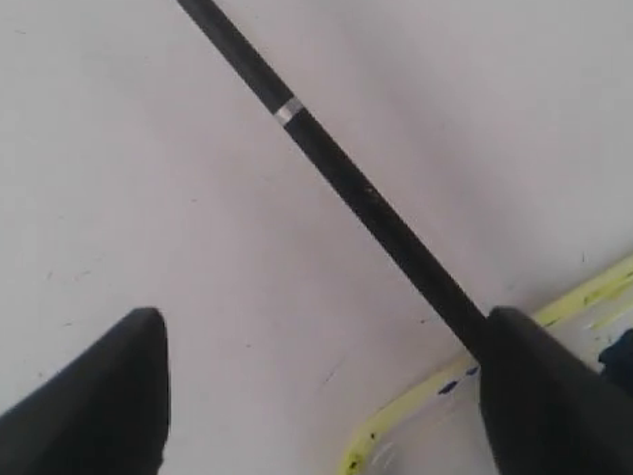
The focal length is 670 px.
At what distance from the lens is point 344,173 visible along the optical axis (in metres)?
0.211

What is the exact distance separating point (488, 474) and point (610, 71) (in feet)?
0.561

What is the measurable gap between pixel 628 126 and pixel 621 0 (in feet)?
0.193

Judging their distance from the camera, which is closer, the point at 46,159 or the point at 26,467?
the point at 26,467

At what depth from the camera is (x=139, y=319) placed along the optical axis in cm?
11.2

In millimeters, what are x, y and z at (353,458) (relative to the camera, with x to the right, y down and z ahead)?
(12, 71, 226)

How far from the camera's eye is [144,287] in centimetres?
22.3

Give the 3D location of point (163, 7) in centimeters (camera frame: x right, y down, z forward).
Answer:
(-5.6, -8.4, 23.8)

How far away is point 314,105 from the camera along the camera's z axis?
0.247 metres

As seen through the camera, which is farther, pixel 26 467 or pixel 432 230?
pixel 432 230

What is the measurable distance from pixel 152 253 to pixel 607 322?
0.569ft

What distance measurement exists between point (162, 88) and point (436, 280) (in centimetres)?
11.6

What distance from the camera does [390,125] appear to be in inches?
9.98

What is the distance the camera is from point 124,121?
228 mm

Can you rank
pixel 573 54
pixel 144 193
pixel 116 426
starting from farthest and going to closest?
pixel 573 54
pixel 144 193
pixel 116 426

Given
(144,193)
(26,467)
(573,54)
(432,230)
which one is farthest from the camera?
(573,54)

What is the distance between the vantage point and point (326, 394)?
0.231 meters

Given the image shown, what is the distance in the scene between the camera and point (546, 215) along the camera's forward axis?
0.869ft

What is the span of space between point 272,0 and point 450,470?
0.181 meters

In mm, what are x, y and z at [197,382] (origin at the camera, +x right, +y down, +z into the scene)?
(-39, 47, 223)

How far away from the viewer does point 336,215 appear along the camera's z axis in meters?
0.243

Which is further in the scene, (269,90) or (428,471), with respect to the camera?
(428,471)

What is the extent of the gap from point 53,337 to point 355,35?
0.152m
